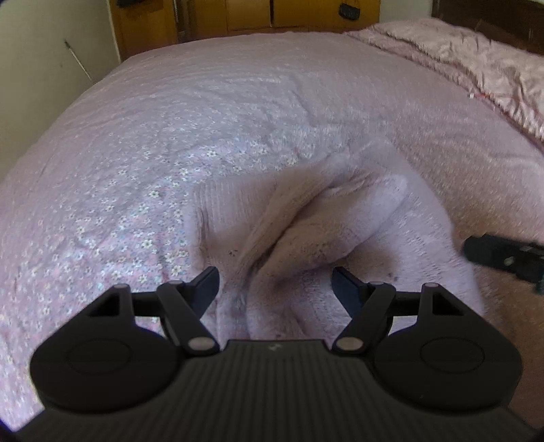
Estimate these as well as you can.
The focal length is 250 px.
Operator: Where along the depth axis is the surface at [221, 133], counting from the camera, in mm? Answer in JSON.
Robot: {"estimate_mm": 359}
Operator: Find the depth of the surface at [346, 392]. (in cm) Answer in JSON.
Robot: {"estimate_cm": 4.2}
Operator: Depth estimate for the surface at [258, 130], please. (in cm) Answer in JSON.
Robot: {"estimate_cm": 36.0}
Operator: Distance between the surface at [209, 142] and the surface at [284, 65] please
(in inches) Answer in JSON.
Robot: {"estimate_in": 16.9}
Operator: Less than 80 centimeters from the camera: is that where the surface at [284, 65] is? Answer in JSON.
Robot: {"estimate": true}
